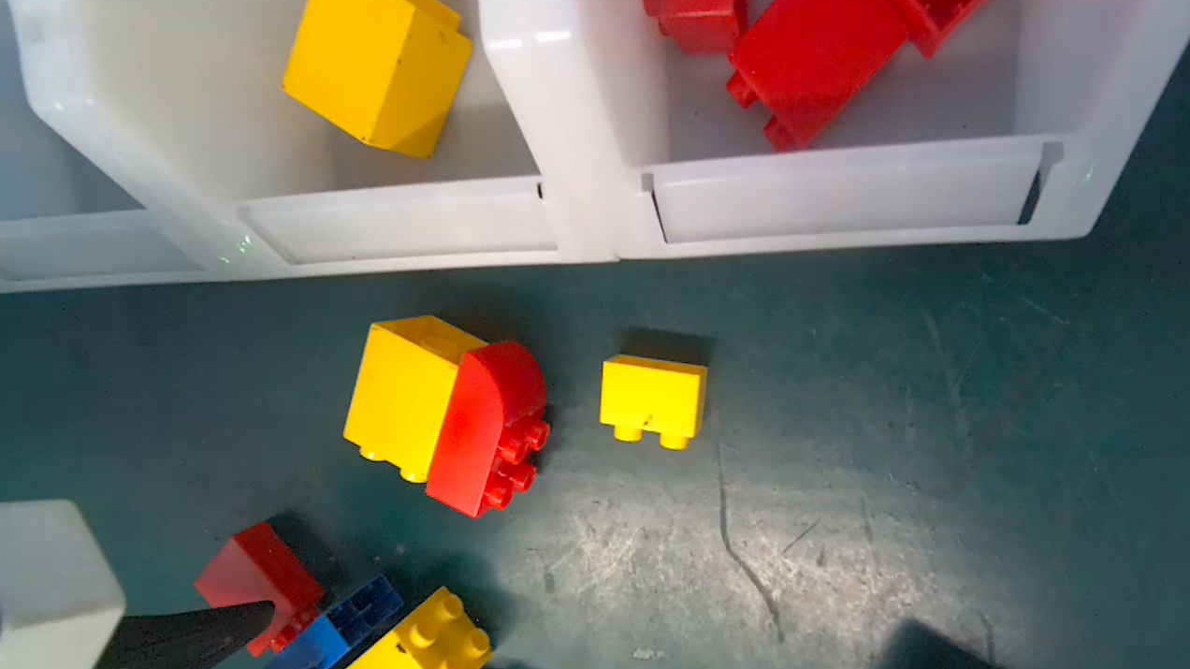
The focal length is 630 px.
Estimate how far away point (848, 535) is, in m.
0.210
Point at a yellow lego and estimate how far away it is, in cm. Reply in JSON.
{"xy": [378, 59], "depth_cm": 17.9}
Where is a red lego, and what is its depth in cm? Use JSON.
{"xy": [490, 433], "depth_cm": 19.7}
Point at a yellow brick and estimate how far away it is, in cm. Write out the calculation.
Position in the image: (653, 394)
Edges: (601, 395), (701, 410)
Apparent span = sqrt((701 - 601)^2 + (410 - 395)^2) = 101 px
Actual span ≈ 3.3 cm
Distance from the camera = focal length * actual span / apparent span = 630 * 3.3 / 101 = 20.6 cm
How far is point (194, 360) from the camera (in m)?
0.251
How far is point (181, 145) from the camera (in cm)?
16.9
